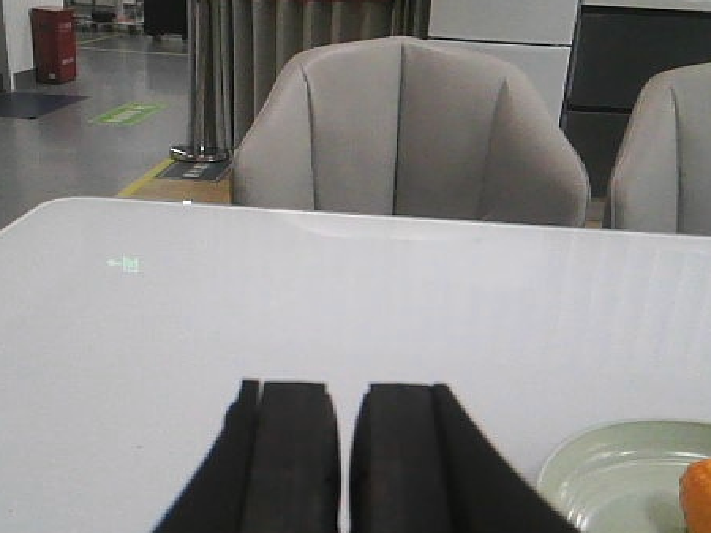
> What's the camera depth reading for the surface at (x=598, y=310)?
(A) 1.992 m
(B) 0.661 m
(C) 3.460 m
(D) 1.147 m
B
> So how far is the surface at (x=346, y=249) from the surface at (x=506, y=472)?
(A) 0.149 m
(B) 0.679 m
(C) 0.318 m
B
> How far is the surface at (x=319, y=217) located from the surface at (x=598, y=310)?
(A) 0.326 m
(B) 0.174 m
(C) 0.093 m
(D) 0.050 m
A
